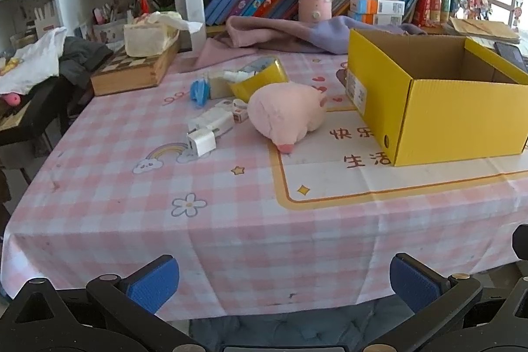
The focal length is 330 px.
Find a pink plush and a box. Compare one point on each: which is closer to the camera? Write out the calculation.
Pink plush: at (285, 110), depth ≈ 38.6 cm
Box: at (440, 98), depth ≈ 33.1 cm
Comparison: 33.1 < 38.6
Closer to the camera: box
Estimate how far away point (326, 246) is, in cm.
34.7
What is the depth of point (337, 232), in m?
0.337
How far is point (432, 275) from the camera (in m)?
0.102
